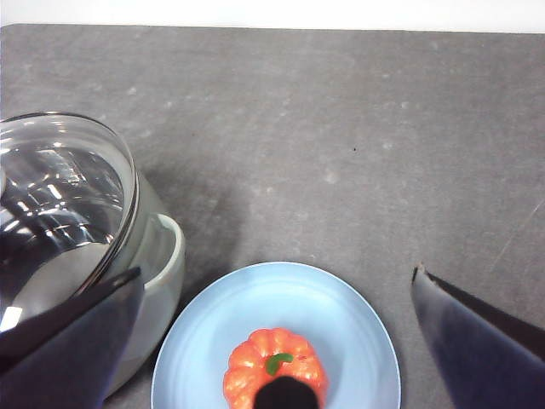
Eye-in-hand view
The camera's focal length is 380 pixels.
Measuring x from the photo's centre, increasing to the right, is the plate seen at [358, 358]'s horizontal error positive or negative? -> positive
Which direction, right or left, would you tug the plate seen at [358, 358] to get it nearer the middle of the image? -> left
